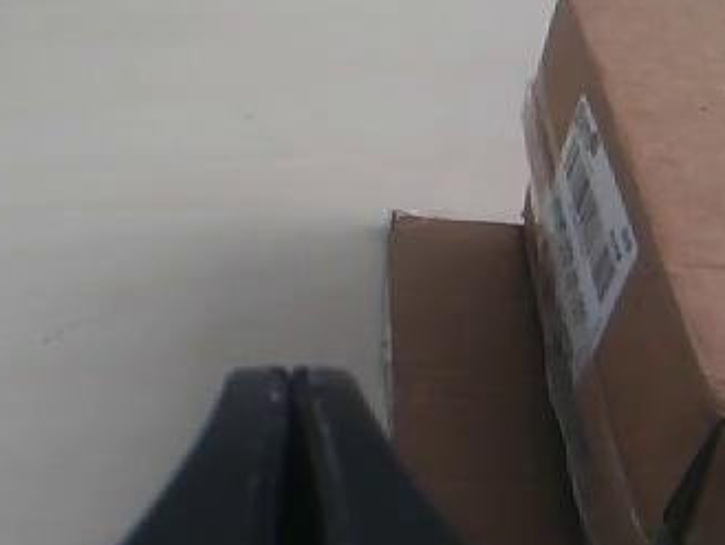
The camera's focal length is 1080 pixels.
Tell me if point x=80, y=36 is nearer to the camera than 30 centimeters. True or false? False
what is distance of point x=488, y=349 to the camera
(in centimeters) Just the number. 36.9
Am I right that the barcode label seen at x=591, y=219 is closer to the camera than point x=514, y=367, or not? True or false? True
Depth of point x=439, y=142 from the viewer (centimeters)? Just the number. 46.9
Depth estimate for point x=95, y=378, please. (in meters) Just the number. 0.355
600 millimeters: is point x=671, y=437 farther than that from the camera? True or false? False
